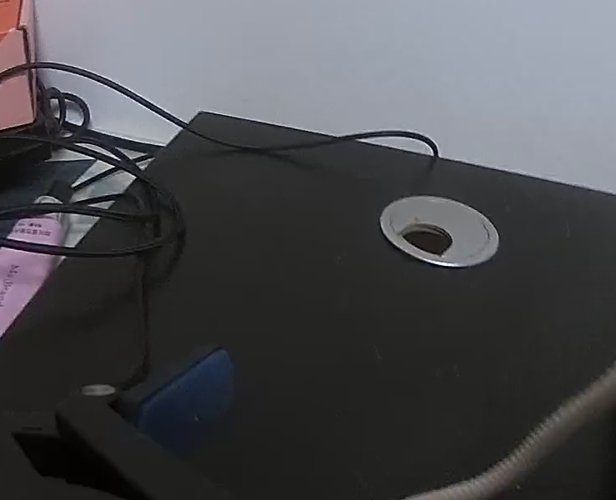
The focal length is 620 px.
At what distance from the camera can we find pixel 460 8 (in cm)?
35.9

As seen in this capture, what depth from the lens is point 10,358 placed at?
22.3 cm

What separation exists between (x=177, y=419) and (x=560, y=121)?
348 mm

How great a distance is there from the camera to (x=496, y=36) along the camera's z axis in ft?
1.190

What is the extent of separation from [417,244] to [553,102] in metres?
0.156

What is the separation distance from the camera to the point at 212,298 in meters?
0.267

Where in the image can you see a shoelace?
(562, 428)

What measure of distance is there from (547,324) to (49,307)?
220 millimetres

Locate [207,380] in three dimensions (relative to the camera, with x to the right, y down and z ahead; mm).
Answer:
(-22, 27, 129)

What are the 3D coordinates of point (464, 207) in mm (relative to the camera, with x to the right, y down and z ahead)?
(88, -24, 342)

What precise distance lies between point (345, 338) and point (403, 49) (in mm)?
213

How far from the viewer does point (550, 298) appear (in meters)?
0.283

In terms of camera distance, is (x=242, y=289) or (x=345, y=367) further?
(x=242, y=289)

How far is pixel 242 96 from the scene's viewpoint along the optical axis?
423 mm

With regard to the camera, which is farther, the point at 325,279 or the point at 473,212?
the point at 473,212

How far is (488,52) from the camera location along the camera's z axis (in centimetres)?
36.9

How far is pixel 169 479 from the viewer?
7.6cm
